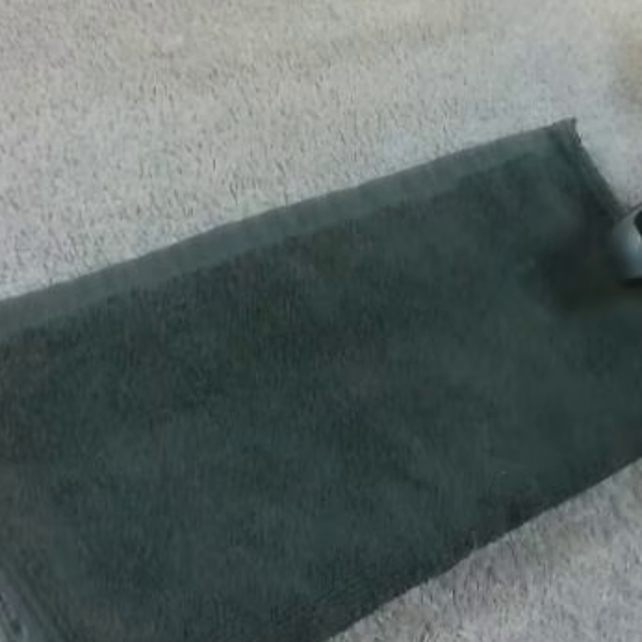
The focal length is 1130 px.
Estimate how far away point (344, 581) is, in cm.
36.6
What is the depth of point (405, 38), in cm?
48.1
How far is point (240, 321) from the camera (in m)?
0.388
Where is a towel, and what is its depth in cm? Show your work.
Position in the image: (305, 446)
Edges: (237, 224), (420, 582)
Size in the image = √((420 − 237)² + (582 − 224)²) = 402 px
Actual size ≈ 14.3 cm
Depth = focal length × actual size / size in the image = 1130 × 14.3 / 402 = 40.2 cm
